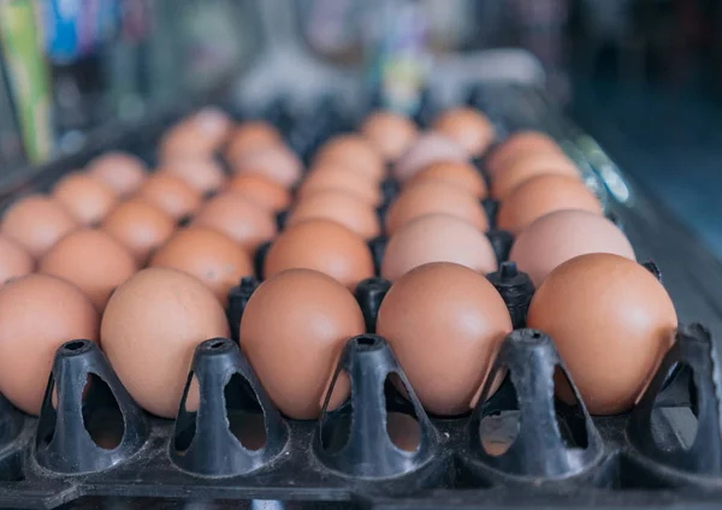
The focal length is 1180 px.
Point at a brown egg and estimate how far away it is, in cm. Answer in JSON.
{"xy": [605, 327], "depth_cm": 35.2}
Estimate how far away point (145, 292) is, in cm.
37.5
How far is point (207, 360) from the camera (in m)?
0.344
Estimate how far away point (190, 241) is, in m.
0.434
